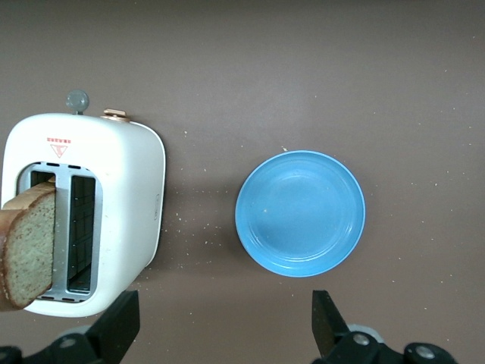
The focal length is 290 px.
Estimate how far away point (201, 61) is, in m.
0.438
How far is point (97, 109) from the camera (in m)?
0.445
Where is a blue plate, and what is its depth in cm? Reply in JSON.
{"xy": [300, 206], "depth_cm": 46.5}
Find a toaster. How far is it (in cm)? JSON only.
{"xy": [104, 159], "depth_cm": 29.6}
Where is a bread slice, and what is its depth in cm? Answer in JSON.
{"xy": [27, 221], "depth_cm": 26.3}
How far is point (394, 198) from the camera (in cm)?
47.3
